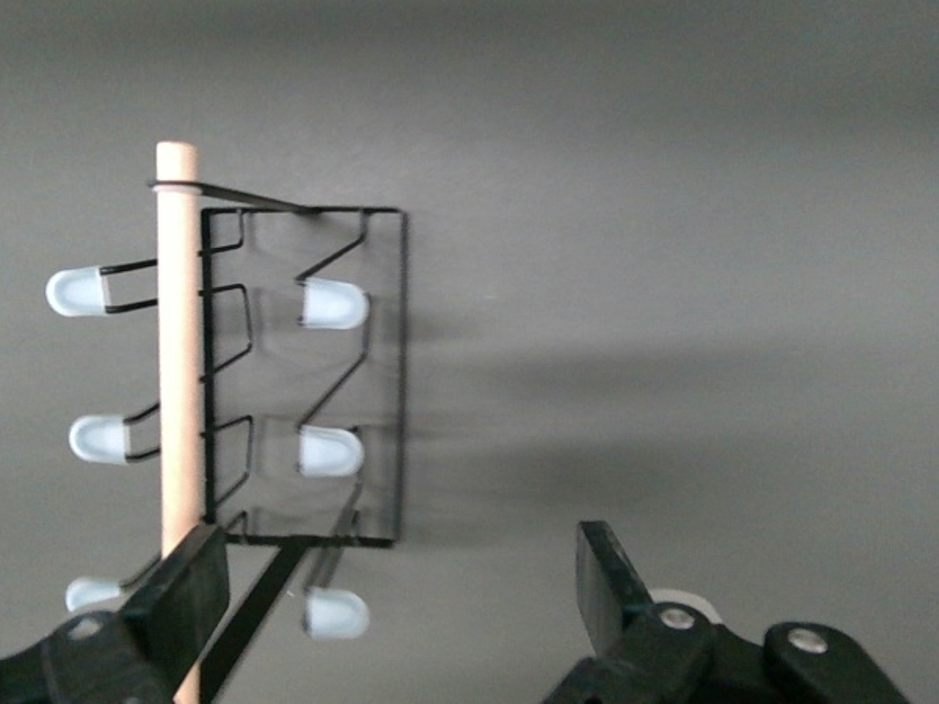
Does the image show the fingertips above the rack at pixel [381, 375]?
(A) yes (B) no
B

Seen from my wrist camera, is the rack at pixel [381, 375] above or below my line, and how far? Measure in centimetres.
up by 1.4 cm

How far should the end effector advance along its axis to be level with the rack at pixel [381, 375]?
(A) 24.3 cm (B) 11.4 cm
A

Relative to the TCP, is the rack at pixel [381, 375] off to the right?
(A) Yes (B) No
B

